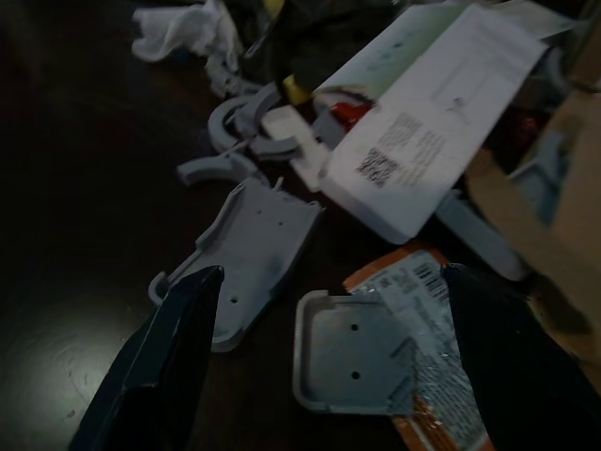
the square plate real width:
5cm.
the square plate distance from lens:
15cm.
